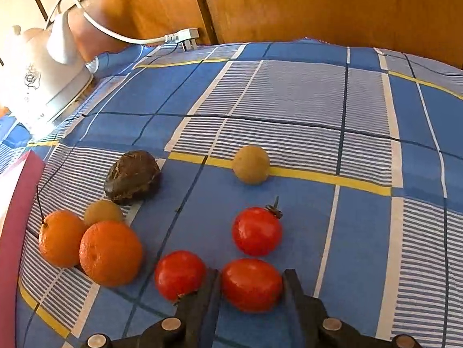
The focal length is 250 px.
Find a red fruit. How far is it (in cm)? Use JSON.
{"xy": [252, 284], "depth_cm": 10.8}
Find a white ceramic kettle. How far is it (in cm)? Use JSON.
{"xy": [52, 90], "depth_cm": 24.1}
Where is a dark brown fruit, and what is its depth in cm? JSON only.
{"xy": [135, 176], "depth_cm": 15.5}
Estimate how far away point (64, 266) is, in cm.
13.6
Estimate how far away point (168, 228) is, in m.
0.153
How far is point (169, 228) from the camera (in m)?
0.153
